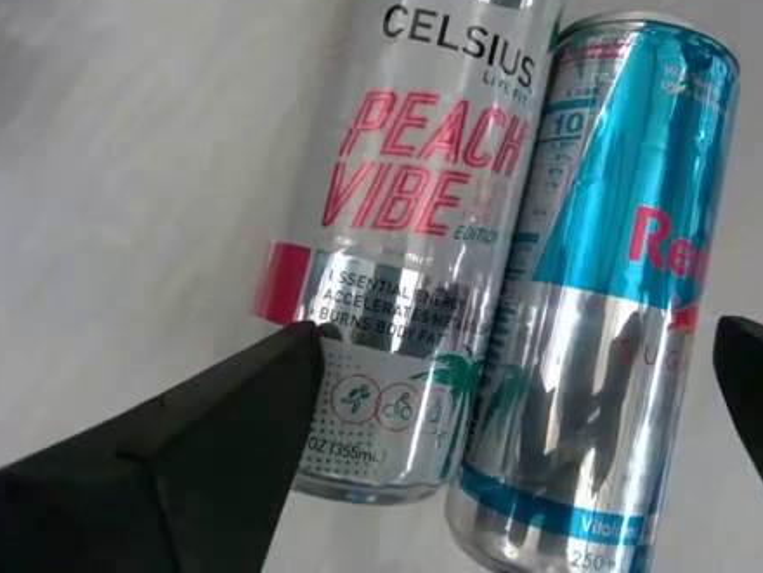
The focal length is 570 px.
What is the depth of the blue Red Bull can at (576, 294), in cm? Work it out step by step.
Actual size ≈ 4.2 cm
Edge pixels: (505, 278), (697, 321)
Size in pixels = sqrt((697 - 505)^2 + (321 - 278)^2) = 197 px
Distance = focal length * actual size / size in pixels = 570 * 4.2 / 197 = 12.2 cm
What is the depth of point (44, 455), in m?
0.063
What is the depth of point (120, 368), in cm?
15.5
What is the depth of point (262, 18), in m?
0.168
